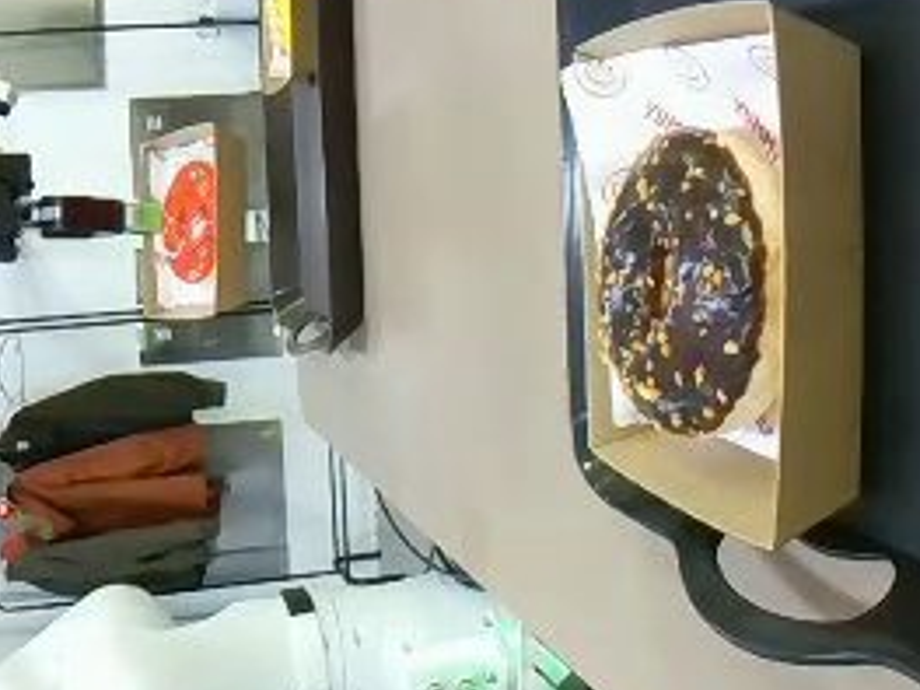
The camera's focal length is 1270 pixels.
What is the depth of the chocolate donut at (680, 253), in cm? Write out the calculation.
Real span ≈ 9.0 cm
Opposite edges: (683, 134), (683, 432)
Apparent span = 432 - 134 = 298 px
Depth = focal length · real span / apparent span = 1270 · 9.0 / 298 = 38.4 cm
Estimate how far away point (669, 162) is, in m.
0.372
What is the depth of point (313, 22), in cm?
93.1
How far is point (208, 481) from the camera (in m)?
4.421
